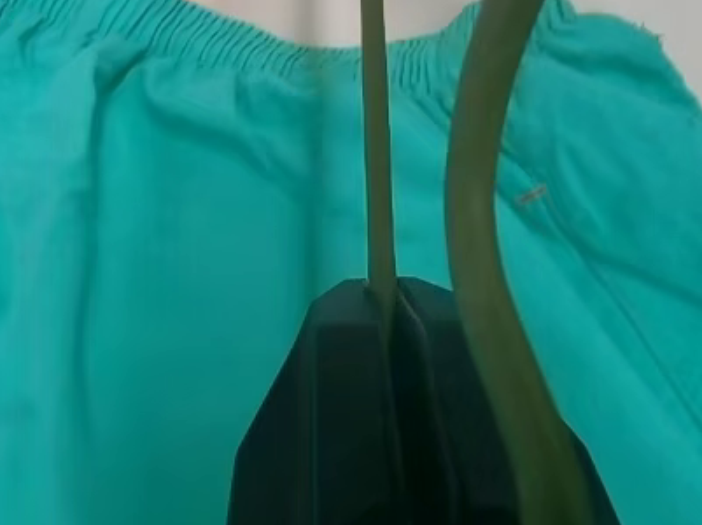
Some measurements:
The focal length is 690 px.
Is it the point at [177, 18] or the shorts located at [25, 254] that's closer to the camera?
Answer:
It looks like the shorts located at [25, 254] is nearer.
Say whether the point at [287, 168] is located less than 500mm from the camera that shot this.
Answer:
Yes
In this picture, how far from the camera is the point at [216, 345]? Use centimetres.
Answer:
Roughly 17.2cm from the viewpoint.
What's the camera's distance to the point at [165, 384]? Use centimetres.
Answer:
Estimated at 16.6cm.
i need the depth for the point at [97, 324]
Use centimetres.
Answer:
Estimated at 17.1cm.
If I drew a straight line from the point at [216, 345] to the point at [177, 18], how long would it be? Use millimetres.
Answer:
Straight line: 110mm.
